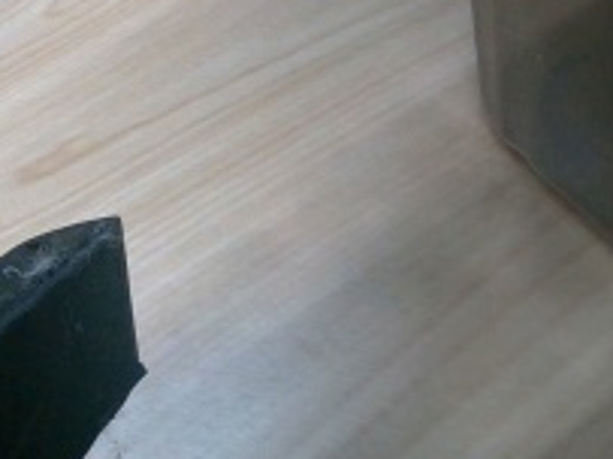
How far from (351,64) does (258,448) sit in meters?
0.105

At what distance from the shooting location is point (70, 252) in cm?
7.9

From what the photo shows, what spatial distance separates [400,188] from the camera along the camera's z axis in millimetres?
161

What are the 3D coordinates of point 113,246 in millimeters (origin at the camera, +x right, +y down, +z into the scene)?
(-23, 2, 84)

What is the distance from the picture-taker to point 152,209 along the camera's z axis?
0.172m

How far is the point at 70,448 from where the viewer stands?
0.077 metres

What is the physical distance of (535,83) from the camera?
12.8cm

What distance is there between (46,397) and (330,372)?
0.078m

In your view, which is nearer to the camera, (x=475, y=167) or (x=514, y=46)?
(x=514, y=46)

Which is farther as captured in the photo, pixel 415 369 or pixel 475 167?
pixel 475 167

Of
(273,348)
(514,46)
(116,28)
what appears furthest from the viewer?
(116,28)

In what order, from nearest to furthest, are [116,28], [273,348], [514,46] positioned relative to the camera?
[514,46] → [273,348] → [116,28]

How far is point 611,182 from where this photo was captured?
124 millimetres

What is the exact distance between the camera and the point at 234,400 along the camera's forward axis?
144 mm

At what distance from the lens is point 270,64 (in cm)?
18.9

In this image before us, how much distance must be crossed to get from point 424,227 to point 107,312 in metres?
0.090

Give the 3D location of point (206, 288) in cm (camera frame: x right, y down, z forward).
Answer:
(-2.3, 1.4, 15.8)

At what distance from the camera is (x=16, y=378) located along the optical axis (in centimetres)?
6.8

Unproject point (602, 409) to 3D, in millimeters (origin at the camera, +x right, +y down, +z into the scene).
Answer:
(60, 37, 127)

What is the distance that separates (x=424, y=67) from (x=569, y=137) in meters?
0.059

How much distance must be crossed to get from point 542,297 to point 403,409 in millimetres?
39

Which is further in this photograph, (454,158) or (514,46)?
(454,158)

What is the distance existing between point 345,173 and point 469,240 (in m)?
0.036
